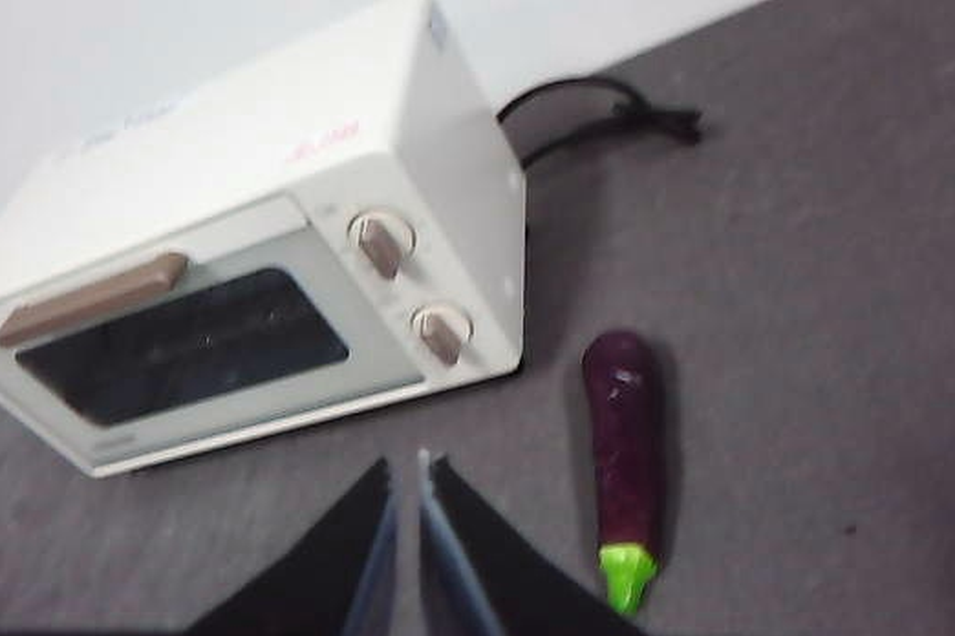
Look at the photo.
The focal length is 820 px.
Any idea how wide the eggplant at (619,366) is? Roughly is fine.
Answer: Around 3 centimeters.
